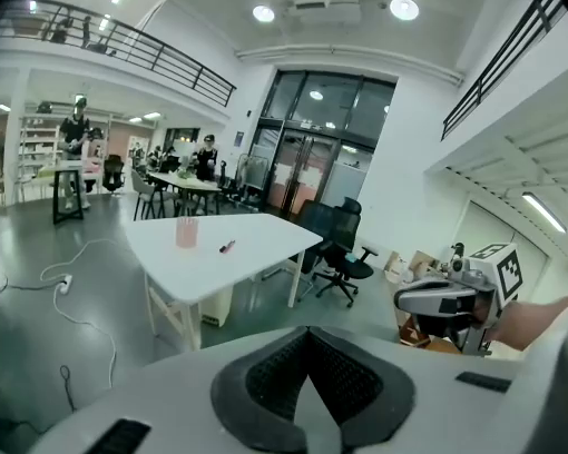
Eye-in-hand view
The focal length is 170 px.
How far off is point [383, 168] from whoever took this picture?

about 129.1 in

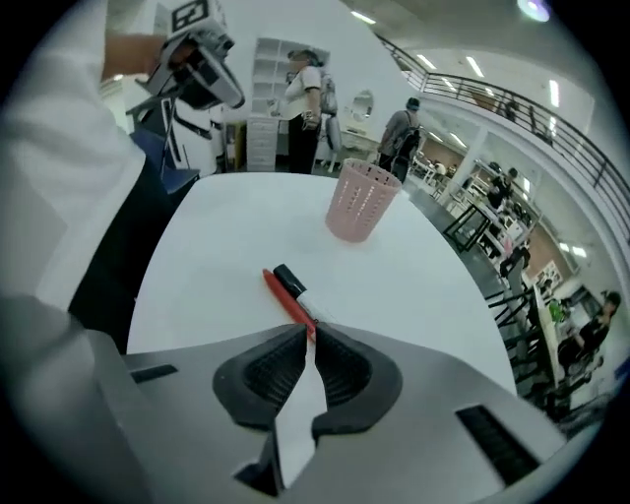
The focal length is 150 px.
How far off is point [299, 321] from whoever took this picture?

about 5.6 in

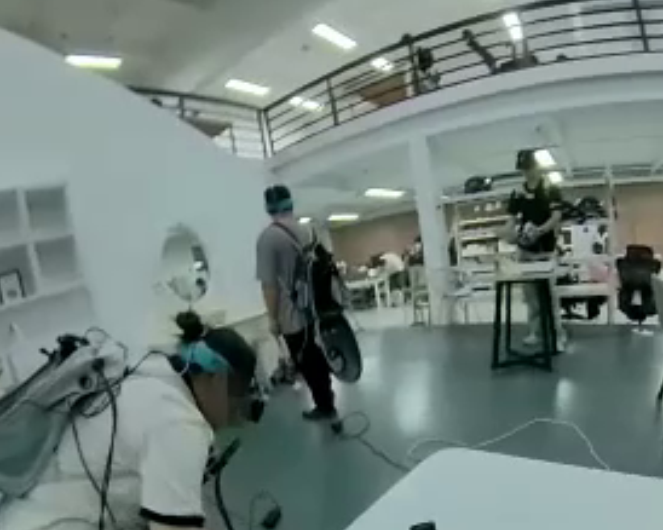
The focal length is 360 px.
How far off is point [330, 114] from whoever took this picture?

about 202.2 in

